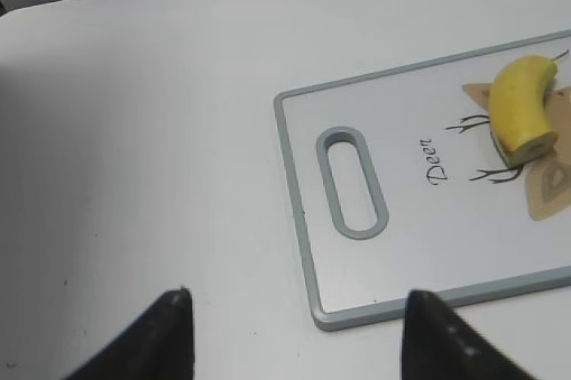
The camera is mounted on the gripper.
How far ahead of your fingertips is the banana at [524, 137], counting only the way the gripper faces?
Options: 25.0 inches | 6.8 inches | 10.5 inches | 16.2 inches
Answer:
10.5 inches
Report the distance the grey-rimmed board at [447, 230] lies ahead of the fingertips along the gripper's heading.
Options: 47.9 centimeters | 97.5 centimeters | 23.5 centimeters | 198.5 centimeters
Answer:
23.5 centimeters
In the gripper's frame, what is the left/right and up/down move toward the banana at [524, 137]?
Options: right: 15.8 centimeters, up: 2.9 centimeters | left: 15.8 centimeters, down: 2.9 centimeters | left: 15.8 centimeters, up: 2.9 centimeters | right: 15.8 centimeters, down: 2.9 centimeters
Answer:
right: 15.8 centimeters, down: 2.9 centimeters
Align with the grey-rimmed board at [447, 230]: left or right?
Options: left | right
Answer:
right
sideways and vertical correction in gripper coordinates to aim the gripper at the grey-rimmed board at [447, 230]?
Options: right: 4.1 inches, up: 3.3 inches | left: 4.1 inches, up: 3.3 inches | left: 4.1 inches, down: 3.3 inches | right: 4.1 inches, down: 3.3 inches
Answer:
right: 4.1 inches, down: 3.3 inches
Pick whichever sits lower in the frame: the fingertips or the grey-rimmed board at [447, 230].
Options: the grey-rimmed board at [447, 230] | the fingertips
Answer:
the fingertips
